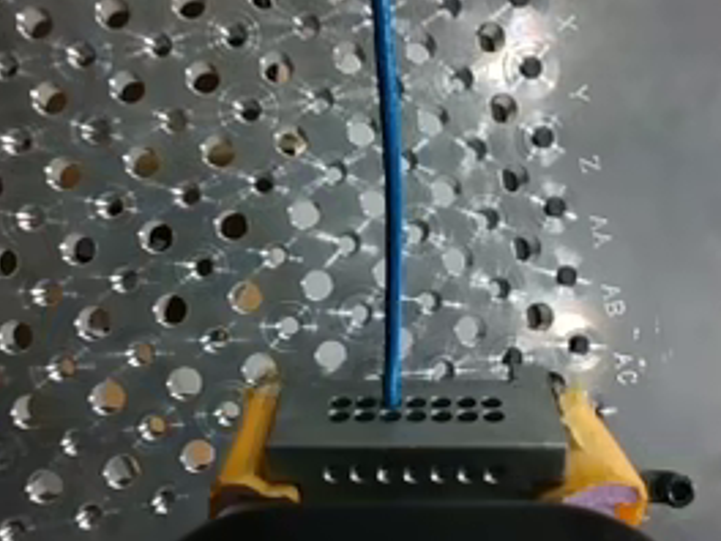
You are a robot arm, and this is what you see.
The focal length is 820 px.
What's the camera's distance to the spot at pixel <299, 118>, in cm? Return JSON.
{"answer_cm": 22.8}
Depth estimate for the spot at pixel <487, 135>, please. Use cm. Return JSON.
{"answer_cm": 23.2}
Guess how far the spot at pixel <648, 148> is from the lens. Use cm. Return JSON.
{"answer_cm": 23.6}
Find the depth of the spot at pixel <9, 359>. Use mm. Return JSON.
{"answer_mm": 220}
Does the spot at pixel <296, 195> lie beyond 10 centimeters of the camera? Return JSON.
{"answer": true}
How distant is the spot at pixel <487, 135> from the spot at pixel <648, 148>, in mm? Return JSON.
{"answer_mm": 48}
